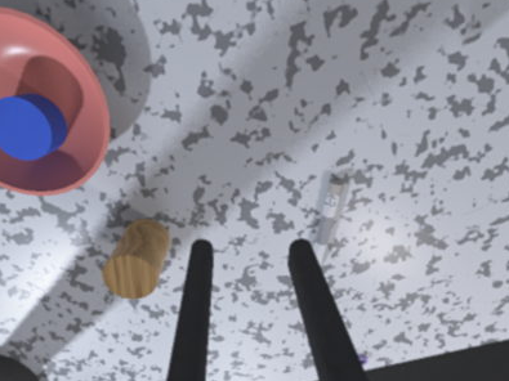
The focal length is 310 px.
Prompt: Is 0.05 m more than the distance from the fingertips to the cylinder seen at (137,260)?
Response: No.

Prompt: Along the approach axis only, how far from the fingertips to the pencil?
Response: Approximately 0.081 m.

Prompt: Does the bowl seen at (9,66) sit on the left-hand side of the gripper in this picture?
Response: Yes.

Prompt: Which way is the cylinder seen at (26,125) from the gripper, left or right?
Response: Left.

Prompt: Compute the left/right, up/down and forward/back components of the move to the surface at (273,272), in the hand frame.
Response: 0.029 m to the right, 0.083 m down, 0.088 m forward.

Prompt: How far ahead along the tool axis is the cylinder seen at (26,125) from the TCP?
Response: Approximately 0.067 m.

